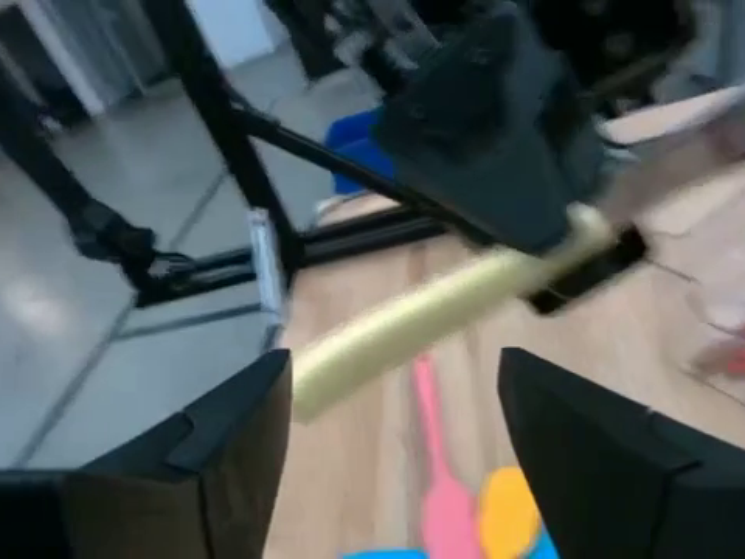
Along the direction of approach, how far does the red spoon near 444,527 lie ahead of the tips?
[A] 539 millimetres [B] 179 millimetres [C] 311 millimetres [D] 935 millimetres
B

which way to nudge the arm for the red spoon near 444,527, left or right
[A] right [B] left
A

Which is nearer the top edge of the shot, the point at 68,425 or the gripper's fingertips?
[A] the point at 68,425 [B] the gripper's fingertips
B

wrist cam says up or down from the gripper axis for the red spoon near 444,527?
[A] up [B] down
B

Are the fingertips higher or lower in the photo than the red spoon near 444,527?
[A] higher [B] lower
A

